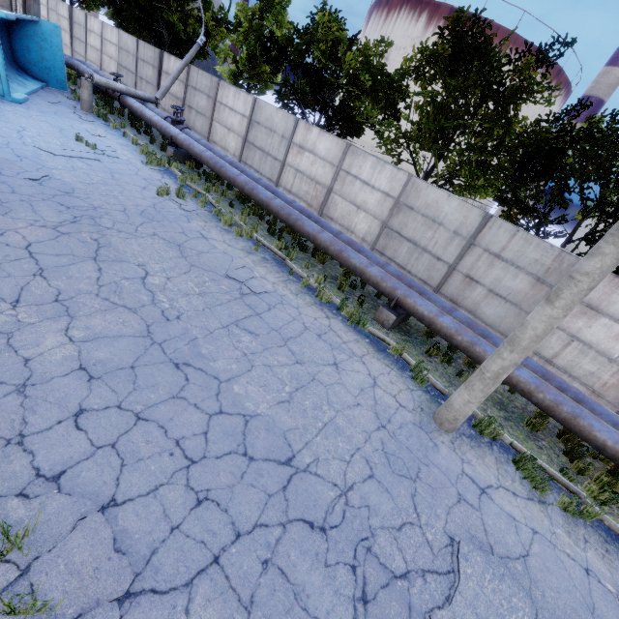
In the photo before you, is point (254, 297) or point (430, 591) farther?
point (254, 297)

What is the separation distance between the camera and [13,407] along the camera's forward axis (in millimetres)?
3701

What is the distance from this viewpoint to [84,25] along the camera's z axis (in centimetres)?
2336

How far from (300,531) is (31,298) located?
5468 millimetres

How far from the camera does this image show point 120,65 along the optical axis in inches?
829

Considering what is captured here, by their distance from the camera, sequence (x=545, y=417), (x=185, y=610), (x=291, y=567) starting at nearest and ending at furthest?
(x=185, y=610), (x=291, y=567), (x=545, y=417)

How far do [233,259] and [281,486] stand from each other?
245 inches

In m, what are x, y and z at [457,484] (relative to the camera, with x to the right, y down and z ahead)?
(2.57, 3.02, 5.36)

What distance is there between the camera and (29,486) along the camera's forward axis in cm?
319

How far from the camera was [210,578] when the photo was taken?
10.3 feet

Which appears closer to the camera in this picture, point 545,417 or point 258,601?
point 258,601

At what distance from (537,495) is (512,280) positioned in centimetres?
582

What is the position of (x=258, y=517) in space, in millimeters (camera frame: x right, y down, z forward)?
(-616, 2529, 3756)

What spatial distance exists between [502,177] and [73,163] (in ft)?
47.5

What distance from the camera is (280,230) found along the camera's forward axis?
39.1 feet

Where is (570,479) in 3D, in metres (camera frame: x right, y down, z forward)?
(5.53, 3.60, 6.57)

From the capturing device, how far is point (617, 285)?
7945mm

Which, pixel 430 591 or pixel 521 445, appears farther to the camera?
pixel 521 445

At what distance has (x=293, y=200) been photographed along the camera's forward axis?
11.6 m

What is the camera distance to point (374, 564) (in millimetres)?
3832

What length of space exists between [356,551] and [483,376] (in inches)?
143

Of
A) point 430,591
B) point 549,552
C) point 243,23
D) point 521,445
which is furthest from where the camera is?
point 243,23

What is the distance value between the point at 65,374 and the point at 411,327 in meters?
8.53
